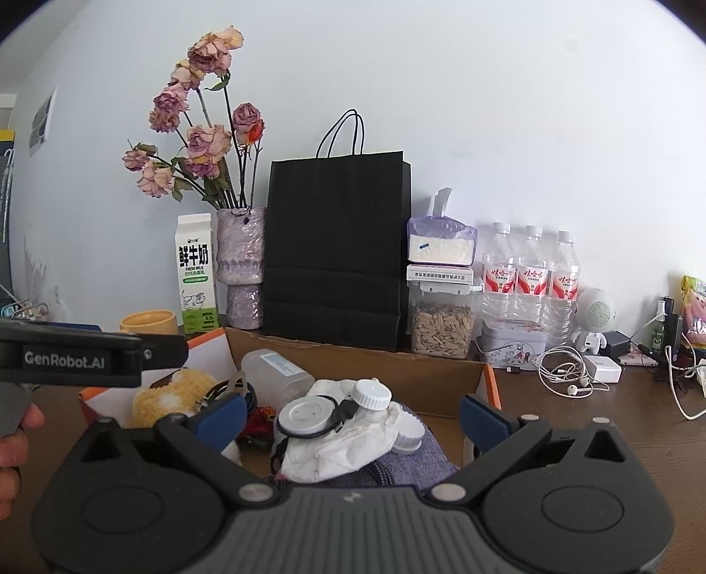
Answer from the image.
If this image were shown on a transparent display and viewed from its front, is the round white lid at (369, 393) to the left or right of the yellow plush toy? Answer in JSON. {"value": "right"}
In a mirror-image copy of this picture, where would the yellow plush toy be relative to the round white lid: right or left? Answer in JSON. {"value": "right"}
